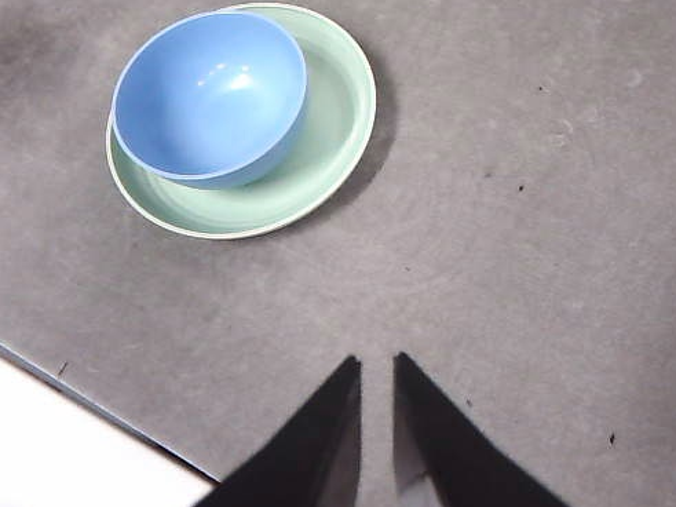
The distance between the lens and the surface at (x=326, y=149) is forty-four centimetres.
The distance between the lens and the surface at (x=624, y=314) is thirty-seven centimetres.
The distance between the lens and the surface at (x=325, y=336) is forty centimetres.
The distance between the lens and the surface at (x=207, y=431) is forty centimetres.
